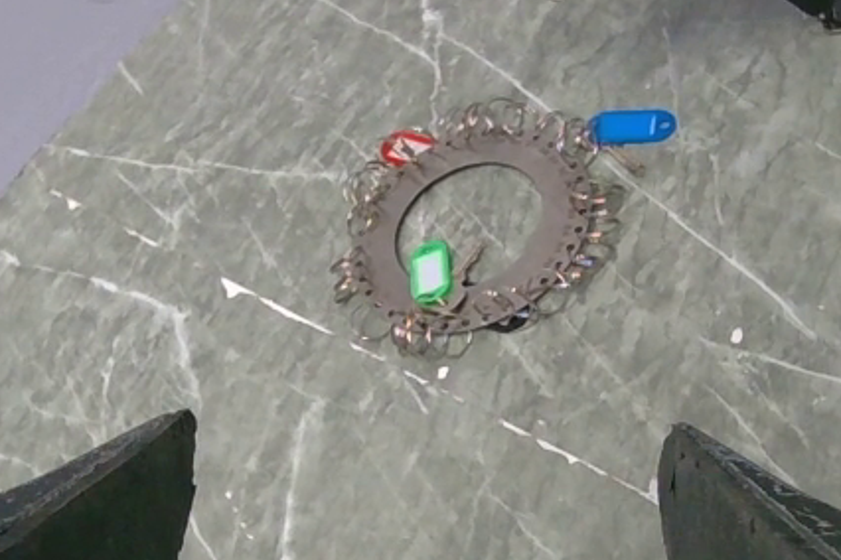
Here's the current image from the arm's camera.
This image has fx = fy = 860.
After a horizontal flip of the picture, would the green tag seen at (429, 261) sit further to the right or left than the blue key seen at (644, 125)?
right

If x increases rightward in the image, is the image x of the green tag seen at (429, 261) minus the image x of the blue key seen at (644, 125) positive or negative?
negative

Suppose the picture is drawn on a screen starting at its top row. Which shows up first, the blue key seen at (644, 125) or the green tag seen at (429, 261)?
the blue key

